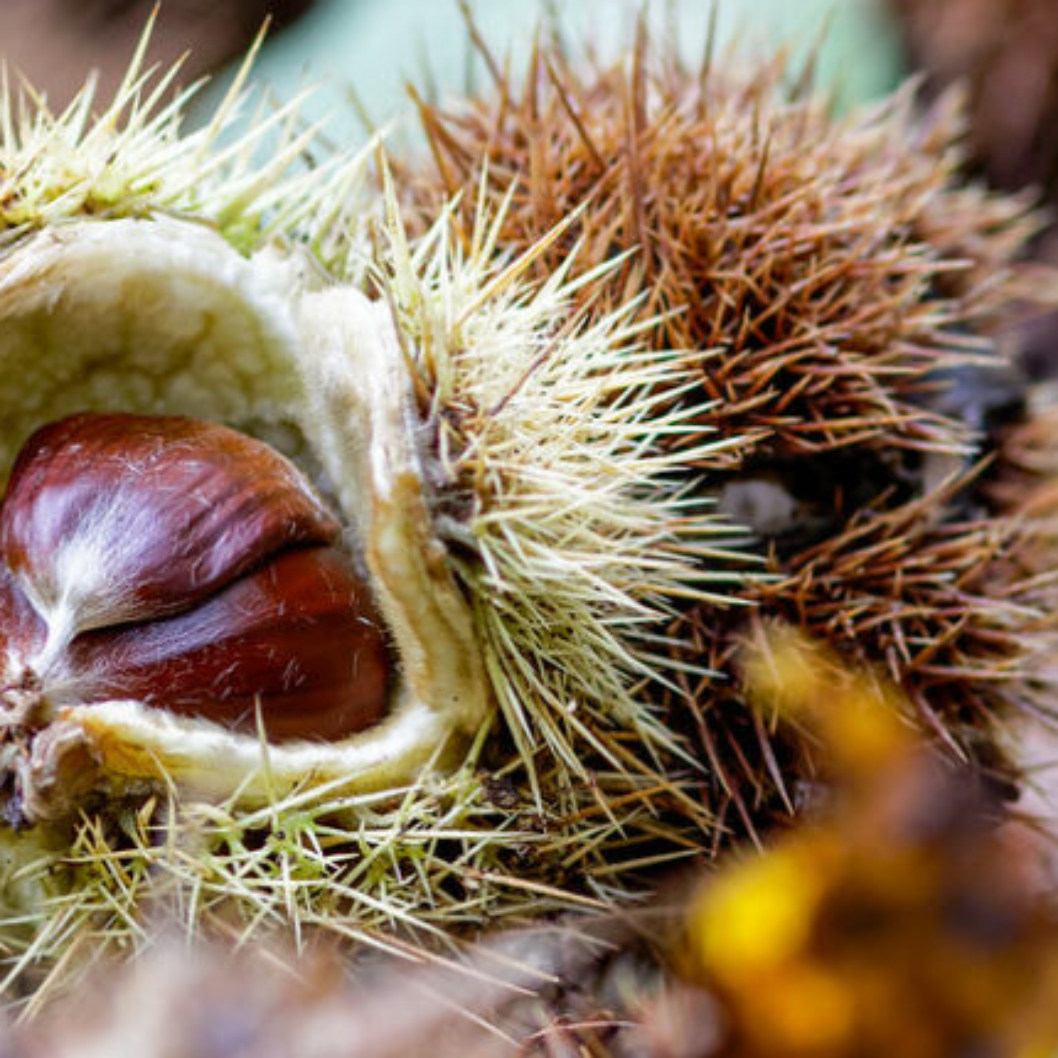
Query: How long would a straight line from the spiny husk at (495,515) to the spiky ball at (810,360) be?
Result: 32 millimetres
Query: Guess how far the spiny husk at (495,515) is from the lens.
Result: 147 millimetres
